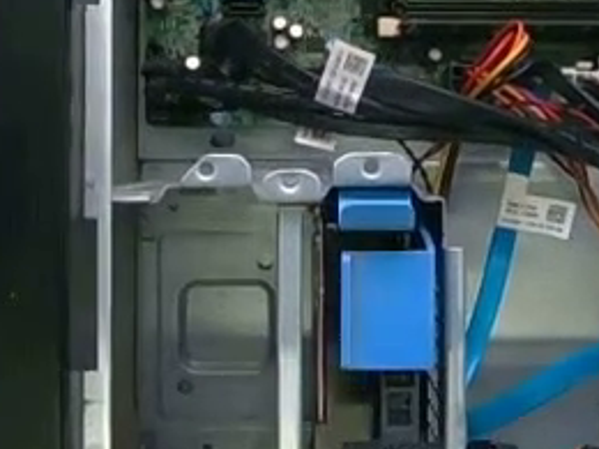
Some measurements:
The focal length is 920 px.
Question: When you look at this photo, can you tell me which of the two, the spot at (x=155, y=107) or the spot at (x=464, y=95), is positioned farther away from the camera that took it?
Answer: The spot at (x=155, y=107)

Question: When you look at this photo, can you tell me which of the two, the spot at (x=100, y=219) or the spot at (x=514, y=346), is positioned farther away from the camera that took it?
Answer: The spot at (x=514, y=346)

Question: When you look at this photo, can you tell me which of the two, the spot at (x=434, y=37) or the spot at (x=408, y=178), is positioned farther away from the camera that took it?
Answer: The spot at (x=434, y=37)

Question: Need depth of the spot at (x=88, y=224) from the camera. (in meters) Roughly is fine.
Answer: 0.19 metres

